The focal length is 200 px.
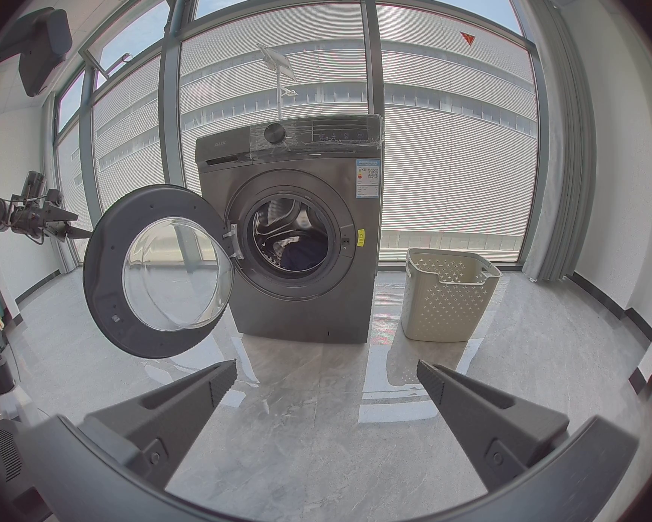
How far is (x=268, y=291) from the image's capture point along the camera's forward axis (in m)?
0.72

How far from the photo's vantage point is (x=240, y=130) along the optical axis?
487mm

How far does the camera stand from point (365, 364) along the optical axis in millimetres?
704

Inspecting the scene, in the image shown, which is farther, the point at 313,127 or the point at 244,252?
the point at 244,252

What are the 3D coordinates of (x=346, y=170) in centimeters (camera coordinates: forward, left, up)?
(51.5, -5.7, 25.2)

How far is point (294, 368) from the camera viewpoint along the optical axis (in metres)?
0.69

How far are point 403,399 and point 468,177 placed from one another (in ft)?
4.64

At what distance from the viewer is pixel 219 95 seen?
1.02m

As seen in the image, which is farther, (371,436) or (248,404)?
(248,404)

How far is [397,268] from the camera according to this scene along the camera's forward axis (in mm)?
1401

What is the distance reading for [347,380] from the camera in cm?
63.8

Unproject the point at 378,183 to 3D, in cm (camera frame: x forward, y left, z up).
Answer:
(52.3, -14.8, 21.9)

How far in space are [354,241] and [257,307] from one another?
47.1 cm

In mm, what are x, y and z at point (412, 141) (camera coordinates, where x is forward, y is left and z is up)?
(1063, -551, 755)

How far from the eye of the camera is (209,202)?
0.59 metres

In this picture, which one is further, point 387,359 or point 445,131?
point 445,131

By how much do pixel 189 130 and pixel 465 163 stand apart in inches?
79.67

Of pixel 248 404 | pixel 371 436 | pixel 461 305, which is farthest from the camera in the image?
pixel 461 305

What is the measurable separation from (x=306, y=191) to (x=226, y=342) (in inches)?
29.37

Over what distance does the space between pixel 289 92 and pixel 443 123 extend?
1004mm

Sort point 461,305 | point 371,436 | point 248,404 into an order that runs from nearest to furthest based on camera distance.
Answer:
point 371,436, point 248,404, point 461,305

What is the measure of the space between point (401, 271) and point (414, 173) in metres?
0.69

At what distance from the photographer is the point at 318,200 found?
565 mm
